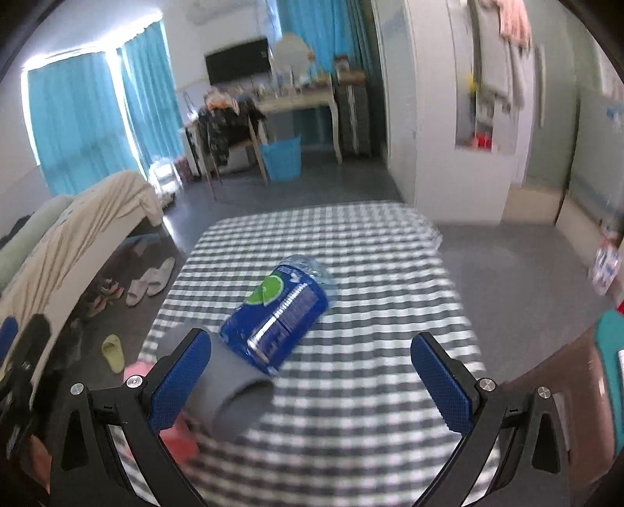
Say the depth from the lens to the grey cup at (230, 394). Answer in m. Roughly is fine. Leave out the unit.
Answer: 0.14
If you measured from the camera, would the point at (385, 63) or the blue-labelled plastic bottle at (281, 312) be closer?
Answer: blue-labelled plastic bottle at (281, 312)
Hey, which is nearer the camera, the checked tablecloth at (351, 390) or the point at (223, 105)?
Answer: checked tablecloth at (351, 390)
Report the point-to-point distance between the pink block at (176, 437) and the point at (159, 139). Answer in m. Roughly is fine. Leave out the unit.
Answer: 3.60
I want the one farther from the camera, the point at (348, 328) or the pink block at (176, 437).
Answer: point at (348, 328)
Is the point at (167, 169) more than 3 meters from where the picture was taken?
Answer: nope
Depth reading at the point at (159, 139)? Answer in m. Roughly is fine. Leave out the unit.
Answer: 2.50
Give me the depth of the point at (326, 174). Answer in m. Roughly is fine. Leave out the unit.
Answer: 1.90
